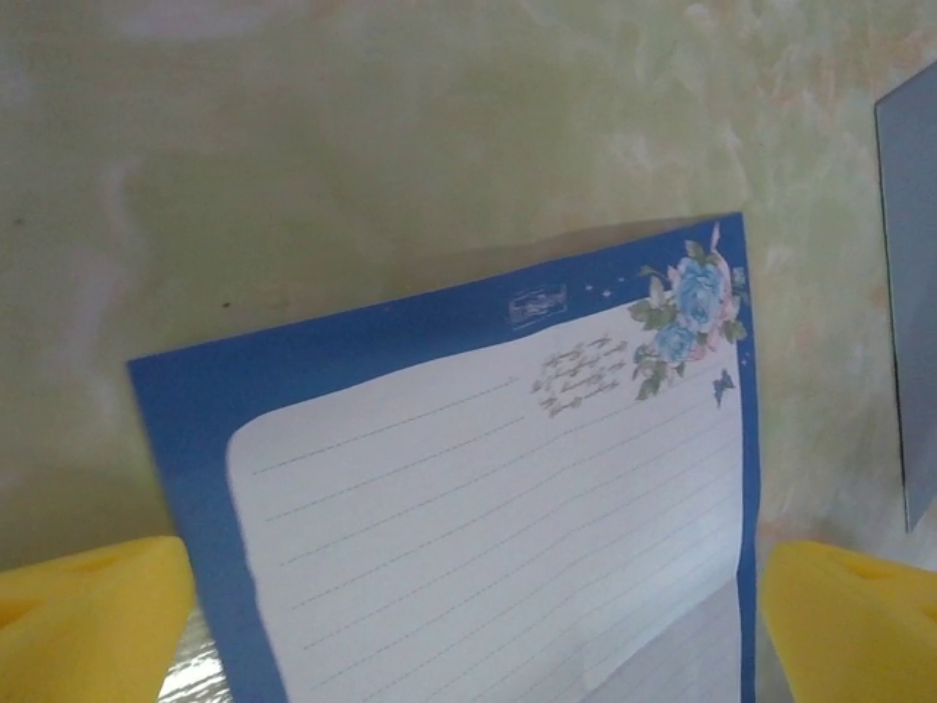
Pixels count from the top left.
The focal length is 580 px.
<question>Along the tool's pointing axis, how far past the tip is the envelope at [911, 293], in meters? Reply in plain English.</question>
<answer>The remaining forward travel before the fingers are even with the envelope at [911, 293] is 0.174 meters.</answer>
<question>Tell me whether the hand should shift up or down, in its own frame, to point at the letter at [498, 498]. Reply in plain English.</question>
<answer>For pointing at the letter at [498, 498], the required vertical shift in the gripper's own frame is down.</answer>
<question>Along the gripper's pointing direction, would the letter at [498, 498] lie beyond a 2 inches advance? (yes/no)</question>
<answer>no</answer>
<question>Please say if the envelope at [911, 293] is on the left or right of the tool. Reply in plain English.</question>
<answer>The envelope at [911, 293] is positioned to the gripper's right.</answer>
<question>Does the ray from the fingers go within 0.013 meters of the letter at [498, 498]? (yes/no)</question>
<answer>no</answer>
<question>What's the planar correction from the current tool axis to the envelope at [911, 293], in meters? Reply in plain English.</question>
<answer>Aligning the claw with the envelope at [911, 293] in the gripper's own frame takes 0.197 meters right and 0.031 meters down.</answer>
